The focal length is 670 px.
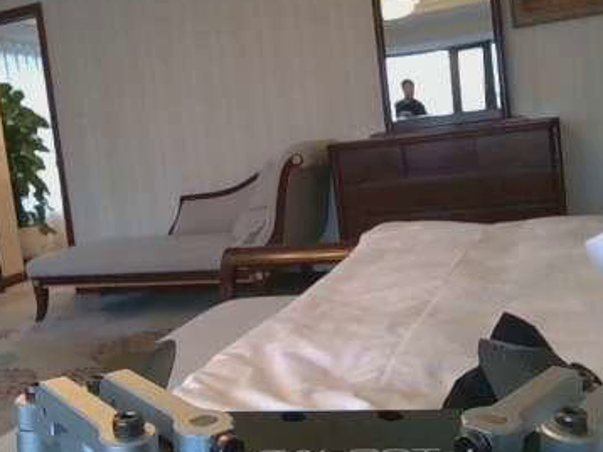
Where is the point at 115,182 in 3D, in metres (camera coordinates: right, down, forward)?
(-1.275, -0.296, 4.513)

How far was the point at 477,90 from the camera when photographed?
3.63 m

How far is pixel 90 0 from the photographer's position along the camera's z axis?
4.36 metres

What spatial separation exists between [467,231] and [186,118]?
2.94 metres

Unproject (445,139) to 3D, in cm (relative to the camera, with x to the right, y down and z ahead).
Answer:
(71.2, -43.2, 328.3)

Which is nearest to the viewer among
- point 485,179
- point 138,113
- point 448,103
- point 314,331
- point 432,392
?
point 432,392

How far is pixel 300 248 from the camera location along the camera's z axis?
208.0 centimetres

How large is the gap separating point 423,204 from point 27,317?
2.53 meters

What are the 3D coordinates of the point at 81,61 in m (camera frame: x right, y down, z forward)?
(-1.499, -1.121, 4.451)

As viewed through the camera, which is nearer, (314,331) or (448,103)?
(314,331)

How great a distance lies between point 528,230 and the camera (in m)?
1.58

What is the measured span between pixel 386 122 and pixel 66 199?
2.35 m

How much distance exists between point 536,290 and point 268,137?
3152 mm

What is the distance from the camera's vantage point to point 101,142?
4499 millimetres

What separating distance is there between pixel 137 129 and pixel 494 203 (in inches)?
94.24

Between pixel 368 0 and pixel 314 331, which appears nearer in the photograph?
pixel 314 331

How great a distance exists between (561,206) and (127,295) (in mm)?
2727

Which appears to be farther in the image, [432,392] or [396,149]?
[396,149]

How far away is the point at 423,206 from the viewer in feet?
11.07

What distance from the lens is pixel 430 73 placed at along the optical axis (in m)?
3.69

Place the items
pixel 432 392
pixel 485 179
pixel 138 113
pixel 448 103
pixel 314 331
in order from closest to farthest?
pixel 432 392 < pixel 314 331 < pixel 485 179 < pixel 448 103 < pixel 138 113

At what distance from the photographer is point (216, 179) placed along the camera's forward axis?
4.26m

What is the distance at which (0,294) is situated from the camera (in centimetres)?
496.0
